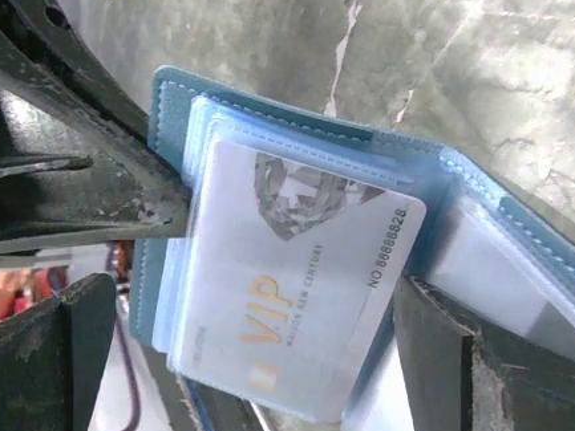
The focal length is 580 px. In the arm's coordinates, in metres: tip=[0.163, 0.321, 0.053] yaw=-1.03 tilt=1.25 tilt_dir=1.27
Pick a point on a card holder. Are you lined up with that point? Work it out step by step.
Card holder: pixel (494, 256)
Where the gripper would land if it went straight down: (290, 283)
Gap right in the image ≈ 0.043 m
Gap up in the image ≈ 0.011 m
Image right, in the arm's axes = (cos(yaw), sin(yaw)) = (cos(-1.03), sin(-1.03)) = (0.515, -0.857)
Image up, in the arm's axes = (-sin(yaw), cos(yaw)) = (0.857, 0.515)
Move = gap right · image right + gap up · image up = 0.043 · (0.515, -0.857) + 0.011 · (0.857, 0.515) = (0.032, -0.031) m
New position = tip + move = (0.163, 0.321) + (0.032, -0.031) = (0.195, 0.290) m
Distance to move = √(0.032² + (-0.031)²) = 0.045 m
Lined up (within 0.02 m)? 0.045 ≥ 0.02, so no
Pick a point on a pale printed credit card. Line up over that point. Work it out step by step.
Pale printed credit card: pixel (302, 234)
Where the gripper would land if it went straight down: (290, 283)
Gap right in the image ≈ 0.006 m
Gap up in the image ≈ 0.014 m
Image right, in the arm's axes = (cos(yaw), sin(yaw)) = (cos(-1.03), sin(-1.03)) = (0.515, -0.857)
Image up, in the arm's axes = (-sin(yaw), cos(yaw)) = (0.857, 0.515)
Move = gap right · image right + gap up · image up = 0.006 · (0.515, -0.857) + 0.014 · (0.857, 0.515) = (0.015, 0.002) m
New position = tip + move = (0.163, 0.321) + (0.015, 0.002) = (0.178, 0.323) m
Distance to move = √(0.015² + 0.002²) = 0.015 m
Lined up already (within 0.02 m)? 0.015 < 0.02, so yes
